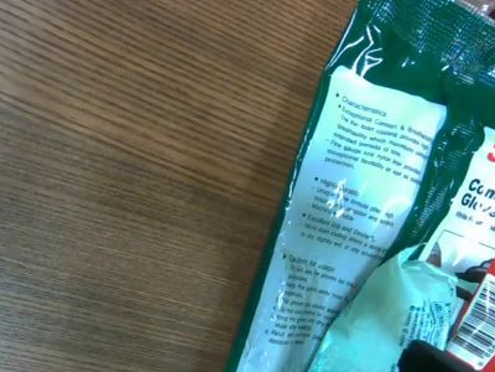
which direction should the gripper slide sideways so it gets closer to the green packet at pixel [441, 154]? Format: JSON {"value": "right"}
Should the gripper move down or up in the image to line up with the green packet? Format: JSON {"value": "up"}
